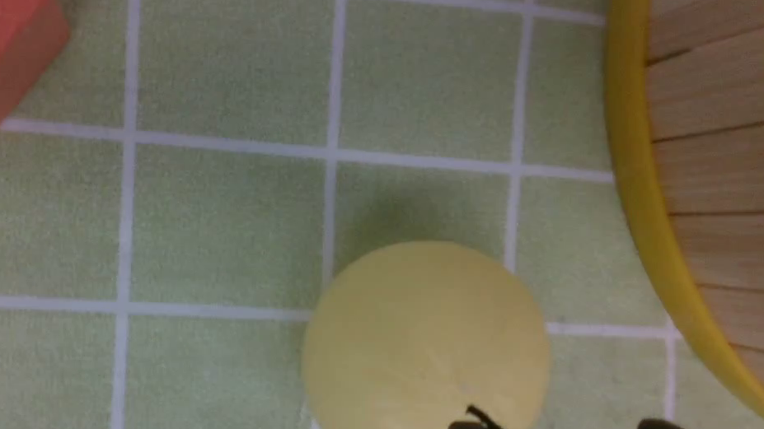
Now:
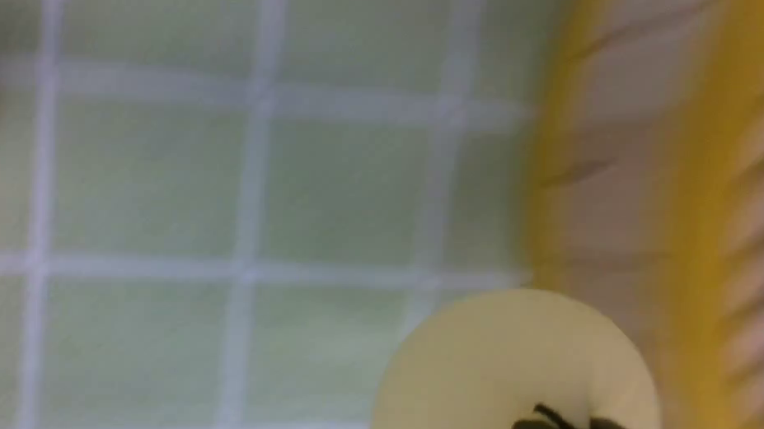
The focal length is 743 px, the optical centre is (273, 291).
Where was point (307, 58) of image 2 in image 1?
out of view
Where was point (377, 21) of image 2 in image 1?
out of view
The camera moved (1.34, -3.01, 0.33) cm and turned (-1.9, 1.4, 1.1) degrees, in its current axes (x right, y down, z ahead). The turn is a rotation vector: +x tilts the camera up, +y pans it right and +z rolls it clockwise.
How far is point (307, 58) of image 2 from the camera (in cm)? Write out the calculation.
Match in image 1: out of view, so can't triangulate
Estimated depth ≈ 17.5 cm
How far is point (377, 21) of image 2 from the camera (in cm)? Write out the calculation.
Match in image 1: out of view, so can't triangulate
Estimated depth ≈ 17.6 cm
